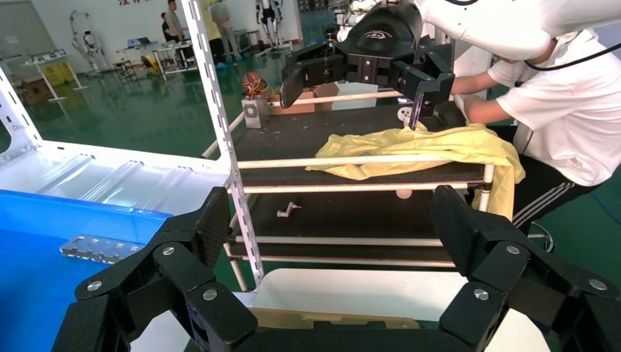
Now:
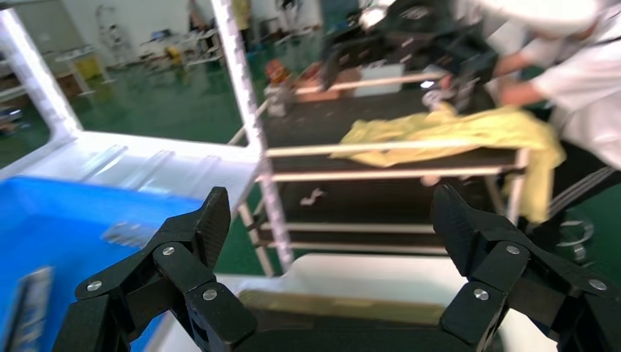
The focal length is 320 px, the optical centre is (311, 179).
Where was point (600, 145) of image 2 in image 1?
[559, 162]
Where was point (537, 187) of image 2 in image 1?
[504, 200]
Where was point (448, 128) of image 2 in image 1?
[419, 143]
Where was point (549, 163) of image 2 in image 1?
[513, 179]
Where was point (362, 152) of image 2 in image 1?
[338, 165]
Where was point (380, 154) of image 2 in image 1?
[355, 167]
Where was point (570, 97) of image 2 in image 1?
[529, 116]
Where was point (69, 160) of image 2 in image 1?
[29, 170]
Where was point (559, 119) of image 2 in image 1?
[523, 137]
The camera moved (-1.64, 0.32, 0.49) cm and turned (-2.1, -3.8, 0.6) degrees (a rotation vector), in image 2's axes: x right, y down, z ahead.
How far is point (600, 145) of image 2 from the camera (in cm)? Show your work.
Same point in image 1: (559, 162)
Lens distortion: small
Corrected for the turn = (559, 162) rotated by (2.1, 3.8, -0.6) degrees = (595, 146)
Shift in x = 595 - 600 = -5 px, too small to triangulate
Depth ≈ 113.0 cm
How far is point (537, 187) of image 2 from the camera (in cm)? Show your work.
Same point in image 1: (504, 200)
Lens distortion: small
Corrected for the turn = (504, 200) rotated by (2.1, 3.8, -0.6) degrees = (534, 187)
Shift in x = 534 - 537 = -3 px, too small to triangulate
Depth ≈ 127.4 cm
